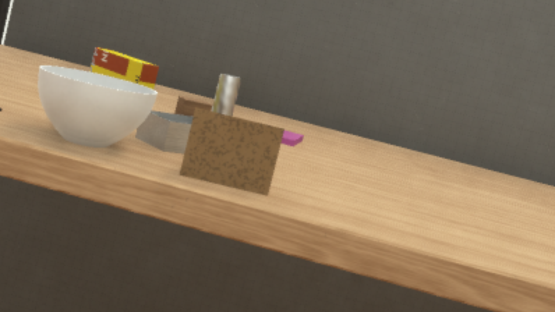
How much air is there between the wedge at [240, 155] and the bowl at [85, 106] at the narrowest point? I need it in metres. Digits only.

0.04

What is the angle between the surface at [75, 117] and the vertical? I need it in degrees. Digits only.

32

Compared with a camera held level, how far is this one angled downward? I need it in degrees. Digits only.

8

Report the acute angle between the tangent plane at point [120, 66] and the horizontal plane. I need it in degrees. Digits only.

89

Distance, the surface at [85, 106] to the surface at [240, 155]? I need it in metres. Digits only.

0.13

